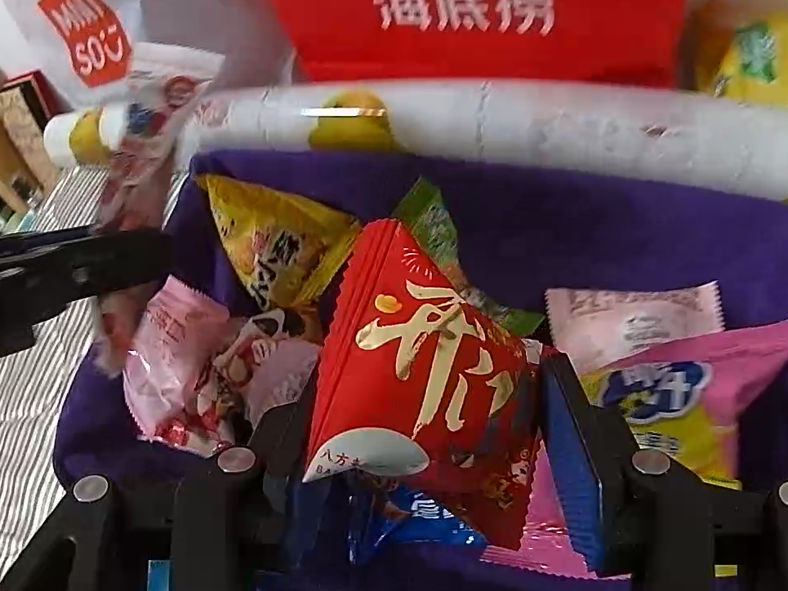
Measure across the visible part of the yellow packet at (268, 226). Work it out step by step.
Actual span ≈ 5.2 cm
Endpoints: (244, 286), (282, 192)
Span in the image = √((282 - 244)² + (286 - 192)²) = 101 px
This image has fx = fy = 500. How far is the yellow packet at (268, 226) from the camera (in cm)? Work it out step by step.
Distance = focal length × actual span / span in the image = 500 × 5.2 / 101 = 25.7 cm
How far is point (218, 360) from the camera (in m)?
0.188
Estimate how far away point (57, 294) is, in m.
0.108
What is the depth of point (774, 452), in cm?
15.0
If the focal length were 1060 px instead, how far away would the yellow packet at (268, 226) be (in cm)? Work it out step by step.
Distance = focal length × actual span / span in the image = 1060 × 5.2 / 101 = 54.6 cm
